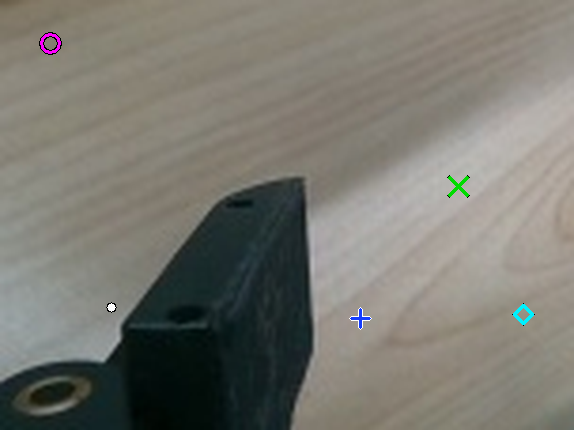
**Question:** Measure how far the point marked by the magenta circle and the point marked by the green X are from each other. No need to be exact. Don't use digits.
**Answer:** Four inches.

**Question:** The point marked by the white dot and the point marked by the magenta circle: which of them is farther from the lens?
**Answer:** The point marked by the magenta circle.

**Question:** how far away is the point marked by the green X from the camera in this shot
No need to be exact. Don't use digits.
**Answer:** Seven inches.

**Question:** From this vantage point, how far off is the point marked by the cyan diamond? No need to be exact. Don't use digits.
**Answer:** Seven inches.

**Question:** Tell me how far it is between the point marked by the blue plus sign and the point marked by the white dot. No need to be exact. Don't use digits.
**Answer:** Two inches.

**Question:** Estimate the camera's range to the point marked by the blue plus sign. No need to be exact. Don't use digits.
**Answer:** Seven inches.

